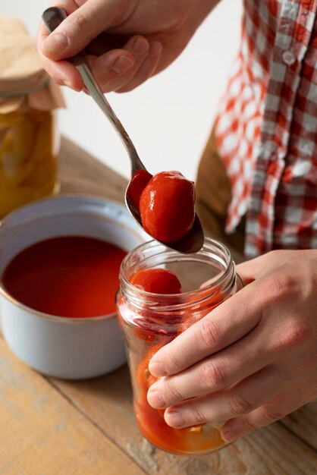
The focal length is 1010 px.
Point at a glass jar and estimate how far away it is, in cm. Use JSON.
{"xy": [167, 325], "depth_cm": 62.2}
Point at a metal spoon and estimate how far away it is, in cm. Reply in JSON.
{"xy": [135, 162], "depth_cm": 64.7}
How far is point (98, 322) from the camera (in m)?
0.68
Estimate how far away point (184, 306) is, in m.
0.61
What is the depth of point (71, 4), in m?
0.72
